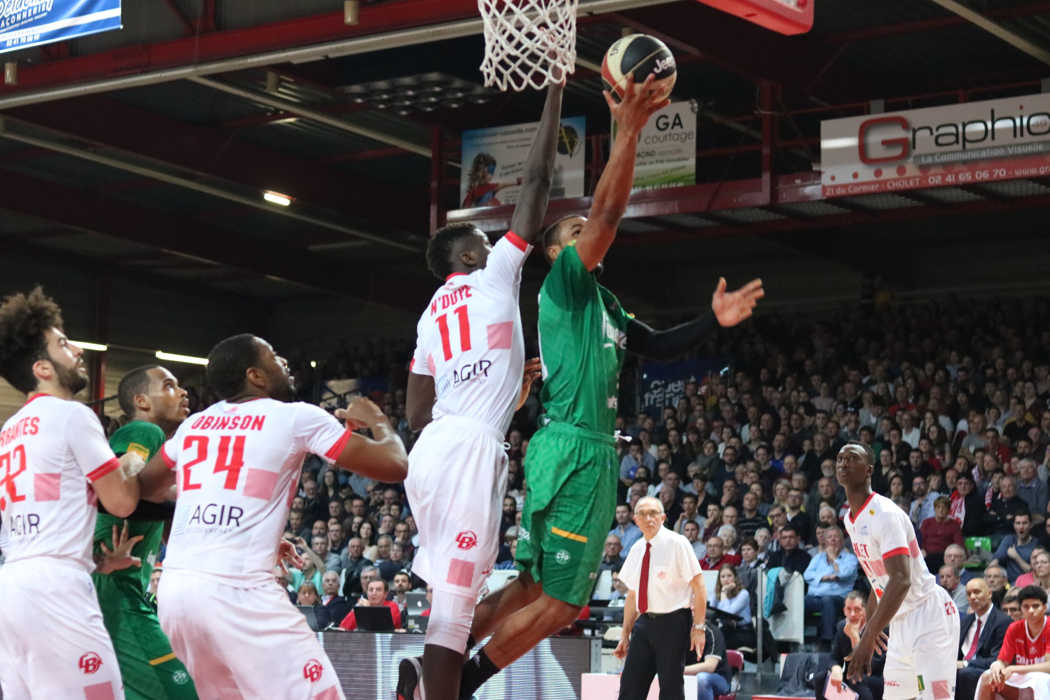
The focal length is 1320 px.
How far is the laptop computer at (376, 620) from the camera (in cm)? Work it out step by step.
Edge pixels: (355, 618), (392, 618)
Actual span ≈ 37.6 cm
Span in the image = 392 − 355 = 37 px
Distance from the camera = focal length × actual span / span in the image = 1320 × 37.6 / 37 = 1341.4 cm
